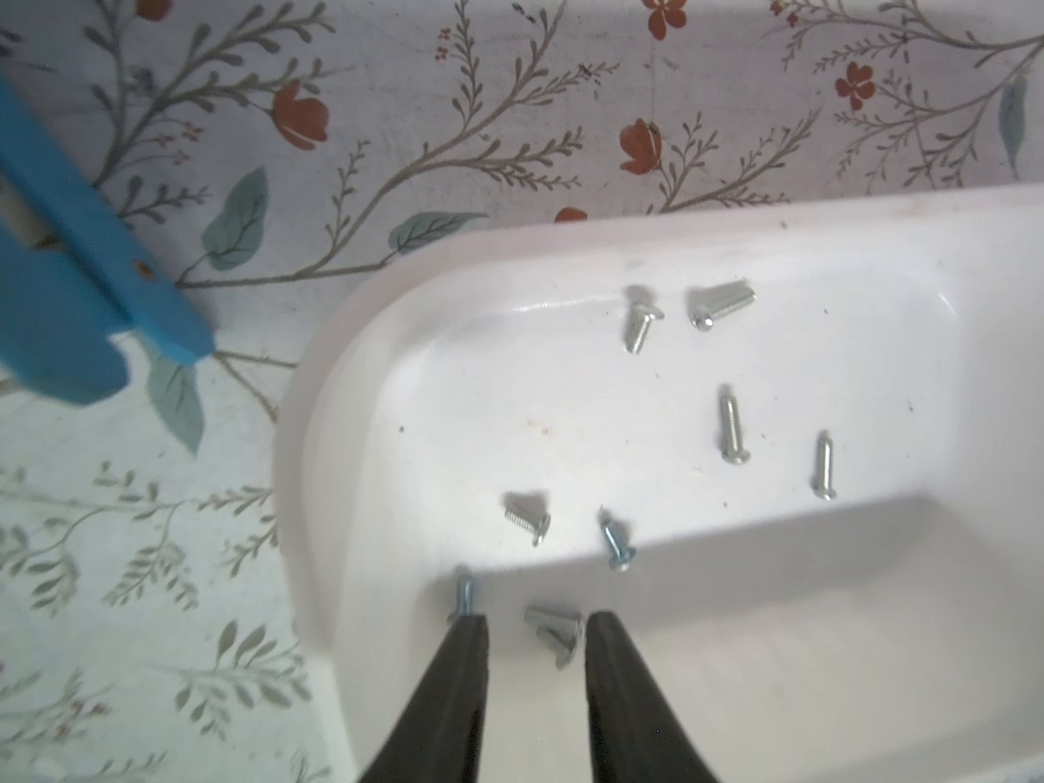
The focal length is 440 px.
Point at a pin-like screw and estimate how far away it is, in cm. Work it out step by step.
Pixel: (733, 444)
Edge pixels: (721, 392), (738, 464)
Span in the image = sqrt((738 - 721)^2 + (464 - 392)^2) = 74 px
Physical span: about 2.6 cm
Depth = focal length * physical span / span in the image = 440 * 2.6 / 74 = 15.5 cm
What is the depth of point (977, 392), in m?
0.168
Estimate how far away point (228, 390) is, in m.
0.136
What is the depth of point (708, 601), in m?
0.171
